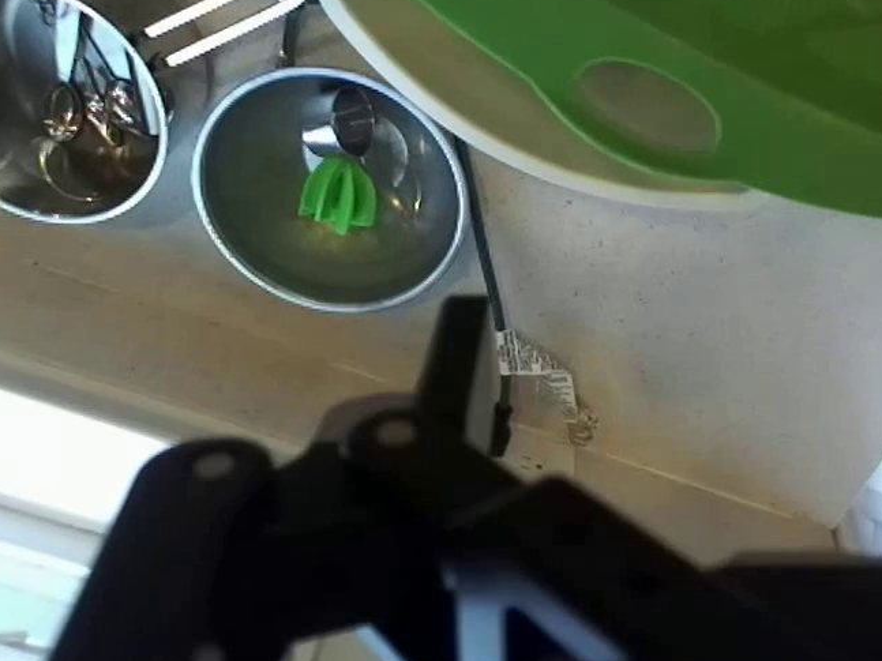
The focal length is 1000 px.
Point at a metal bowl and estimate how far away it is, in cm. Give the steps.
Pixel: (360, 273)
Edges: (194, 190), (465, 190)
Apparent size = 465 - 194 = 271 px
True size ≈ 19.3 cm
Depth = focal length * true size / apparent size = 1000 * 19.3 / 271 = 71.2 cm
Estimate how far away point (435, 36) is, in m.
0.571
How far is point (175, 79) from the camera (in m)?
0.722
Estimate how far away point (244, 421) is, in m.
0.790
